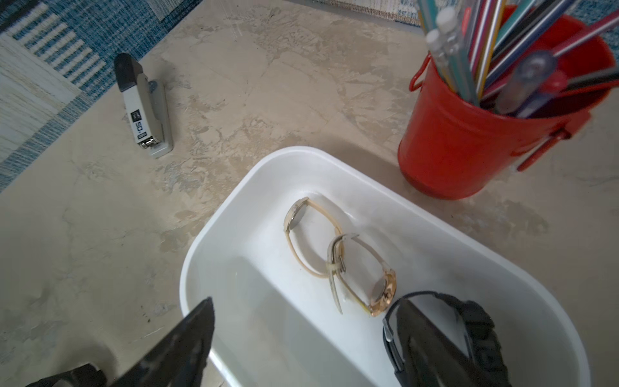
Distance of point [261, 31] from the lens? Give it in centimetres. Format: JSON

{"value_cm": 38.8}

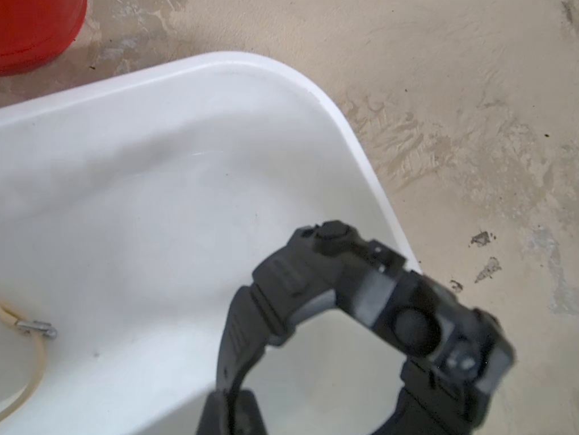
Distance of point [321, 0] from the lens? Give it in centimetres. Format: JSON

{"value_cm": 24.9}

